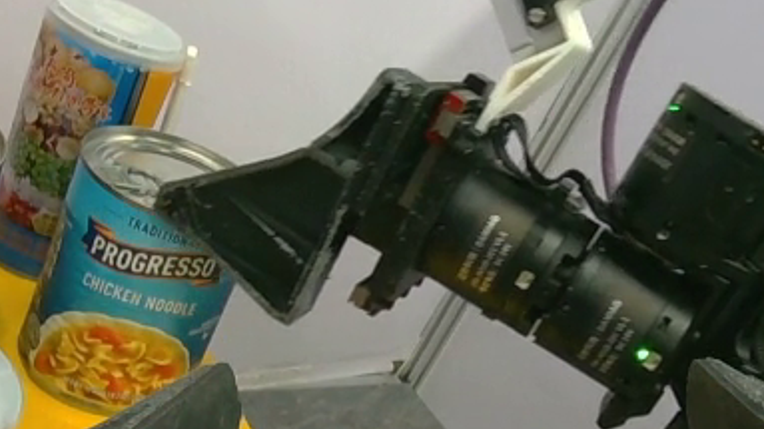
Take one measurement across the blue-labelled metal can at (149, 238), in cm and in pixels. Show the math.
Physical span ≈ 13.5 cm
Opposite edges: (93, 410), (182, 139)
Apparent span = √((182 − 93)² + (410 − 139)²) = 285 px
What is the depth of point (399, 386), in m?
1.18
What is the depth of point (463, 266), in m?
0.30
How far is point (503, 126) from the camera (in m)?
0.31
